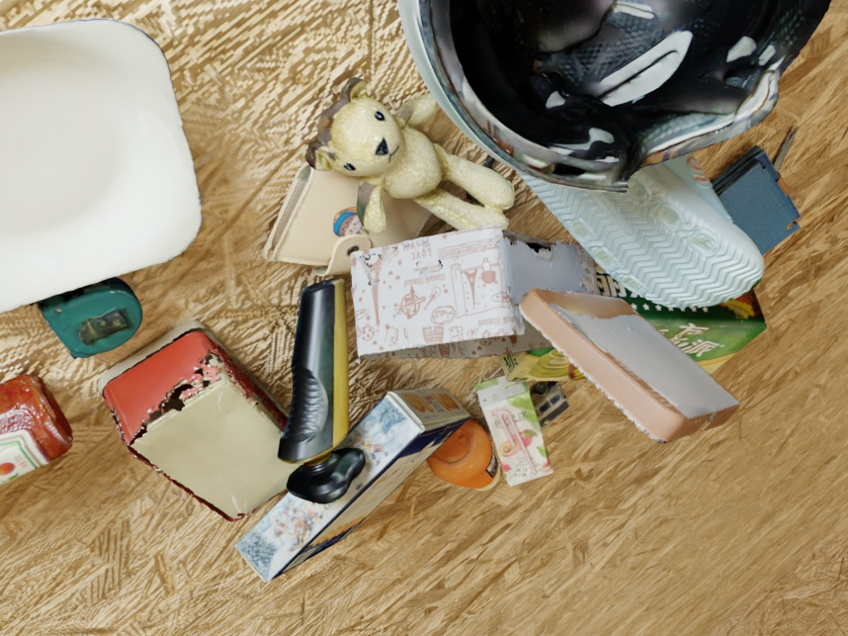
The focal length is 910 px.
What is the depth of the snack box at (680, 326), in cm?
86.8
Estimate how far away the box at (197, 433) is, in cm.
67.9
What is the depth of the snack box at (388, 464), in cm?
80.2
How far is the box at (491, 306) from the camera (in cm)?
66.2
